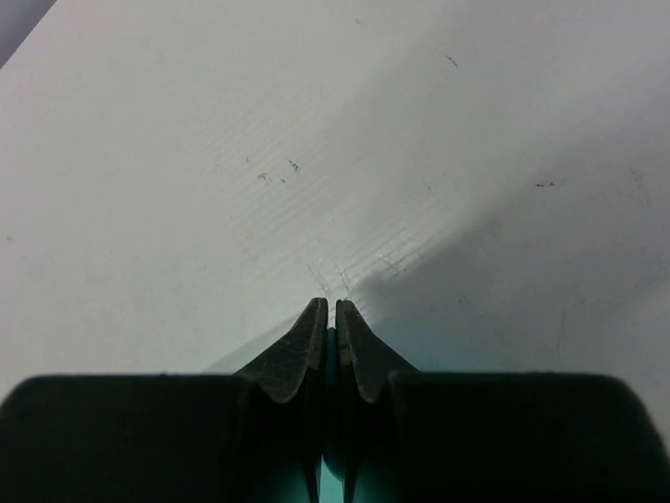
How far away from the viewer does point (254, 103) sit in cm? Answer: Approx. 19.3cm
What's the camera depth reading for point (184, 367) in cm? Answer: Approx. 20.8cm
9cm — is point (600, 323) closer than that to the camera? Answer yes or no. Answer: No
